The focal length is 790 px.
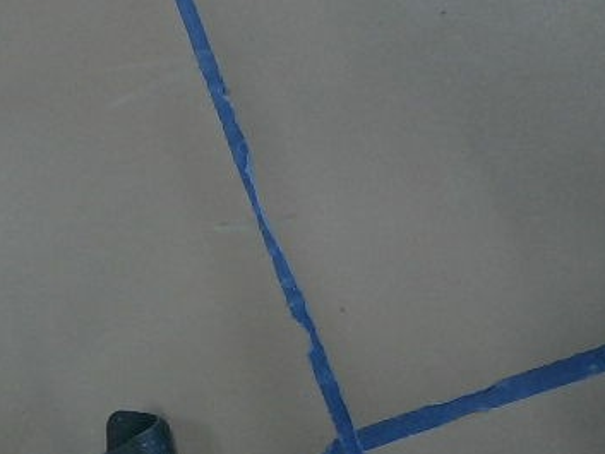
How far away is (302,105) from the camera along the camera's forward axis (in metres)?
0.371

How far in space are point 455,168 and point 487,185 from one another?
1.6 centimetres

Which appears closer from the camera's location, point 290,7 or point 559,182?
point 559,182

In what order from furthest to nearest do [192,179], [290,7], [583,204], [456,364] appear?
[192,179] > [290,7] > [456,364] > [583,204]

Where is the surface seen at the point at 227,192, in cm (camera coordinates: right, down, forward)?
(-3.7, -1.7, 39.2)

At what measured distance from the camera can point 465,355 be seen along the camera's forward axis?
339mm

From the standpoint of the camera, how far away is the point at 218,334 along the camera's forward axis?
0.397m

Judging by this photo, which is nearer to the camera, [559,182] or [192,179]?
[559,182]

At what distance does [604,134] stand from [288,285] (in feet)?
0.510

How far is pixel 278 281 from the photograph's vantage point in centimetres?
38.0

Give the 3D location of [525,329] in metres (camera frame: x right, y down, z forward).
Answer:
(0.091, 0.042, 0.327)

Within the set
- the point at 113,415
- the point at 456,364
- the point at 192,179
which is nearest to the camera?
the point at 456,364

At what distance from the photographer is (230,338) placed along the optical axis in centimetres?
39.3

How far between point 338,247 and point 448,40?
0.104 metres

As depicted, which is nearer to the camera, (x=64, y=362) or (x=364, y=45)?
(x=364, y=45)

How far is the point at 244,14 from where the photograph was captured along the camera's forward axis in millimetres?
384

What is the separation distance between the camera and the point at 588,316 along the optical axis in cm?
31.5

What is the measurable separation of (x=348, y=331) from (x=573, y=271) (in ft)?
0.338

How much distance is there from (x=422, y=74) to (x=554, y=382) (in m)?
0.140

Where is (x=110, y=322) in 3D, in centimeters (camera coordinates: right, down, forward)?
(-10.4, 5.2, 42.9)

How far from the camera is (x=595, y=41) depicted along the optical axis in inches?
12.22

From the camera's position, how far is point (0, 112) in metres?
0.464

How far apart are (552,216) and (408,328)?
7.9 cm
